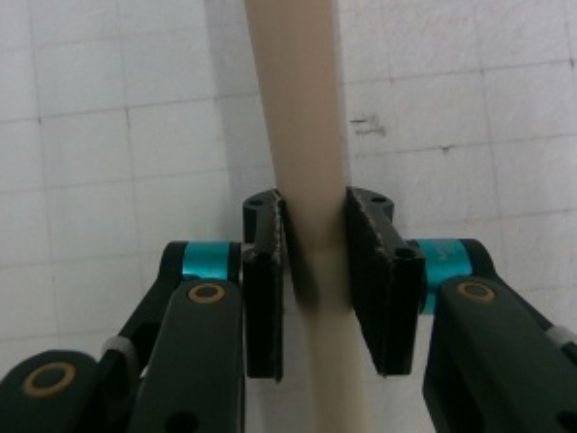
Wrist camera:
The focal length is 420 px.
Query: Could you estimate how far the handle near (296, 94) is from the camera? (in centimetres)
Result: 8.6
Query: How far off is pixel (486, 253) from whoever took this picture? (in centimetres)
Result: 7.7
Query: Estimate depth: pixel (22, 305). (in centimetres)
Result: 11.1
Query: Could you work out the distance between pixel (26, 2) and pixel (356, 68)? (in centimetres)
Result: 9.3
